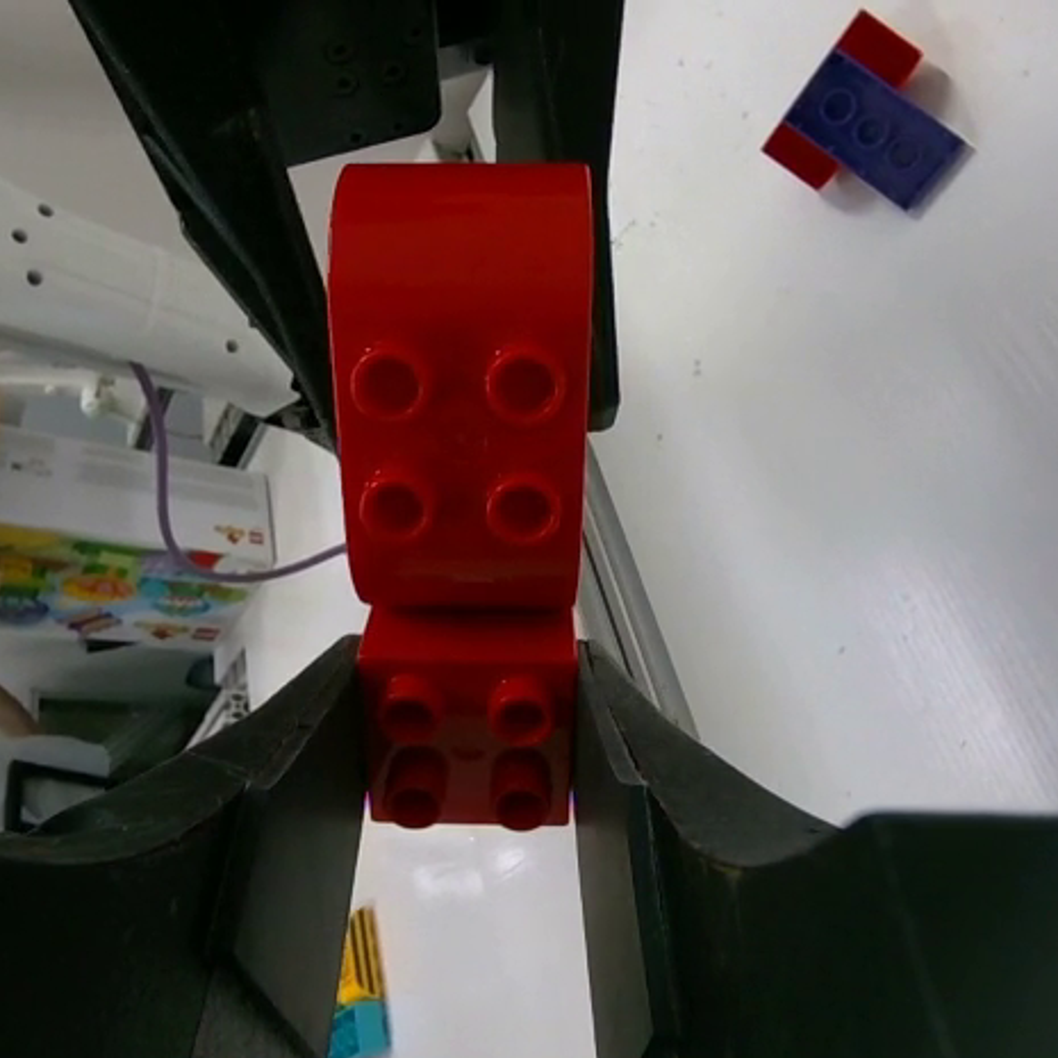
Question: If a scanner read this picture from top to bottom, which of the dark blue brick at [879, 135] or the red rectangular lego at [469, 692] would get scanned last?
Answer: The red rectangular lego.

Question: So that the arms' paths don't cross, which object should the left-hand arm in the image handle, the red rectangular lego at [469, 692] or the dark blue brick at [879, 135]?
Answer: The red rectangular lego.

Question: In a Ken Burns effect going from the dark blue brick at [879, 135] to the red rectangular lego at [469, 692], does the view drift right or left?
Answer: Left.

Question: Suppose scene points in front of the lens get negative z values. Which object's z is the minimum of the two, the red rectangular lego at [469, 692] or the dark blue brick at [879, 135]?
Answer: The dark blue brick.

